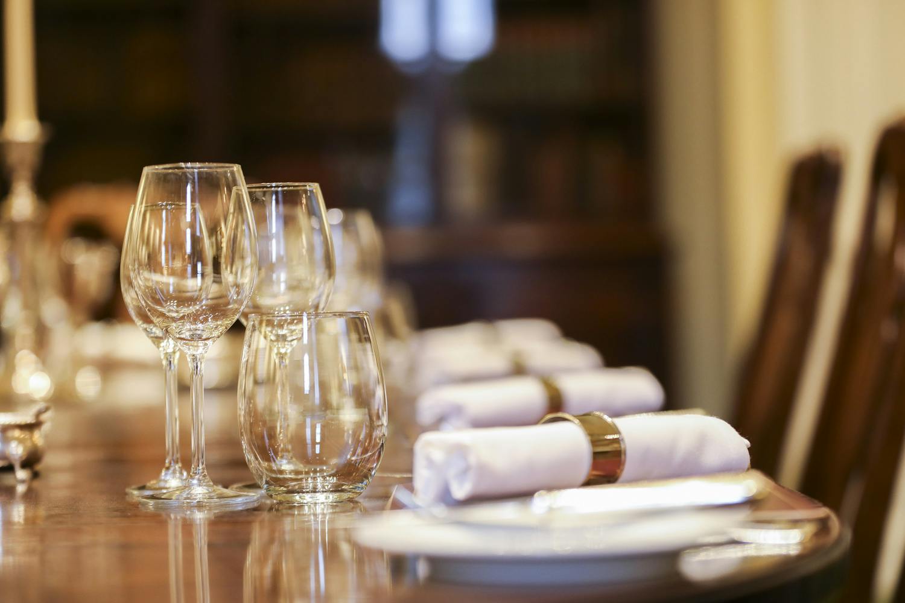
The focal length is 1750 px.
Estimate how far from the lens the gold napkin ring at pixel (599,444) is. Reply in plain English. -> Depth: 36.7 inches.
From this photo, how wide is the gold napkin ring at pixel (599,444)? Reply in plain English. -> It's about 1.7 inches across.
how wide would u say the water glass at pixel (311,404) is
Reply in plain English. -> My estimate is 3.2 inches.
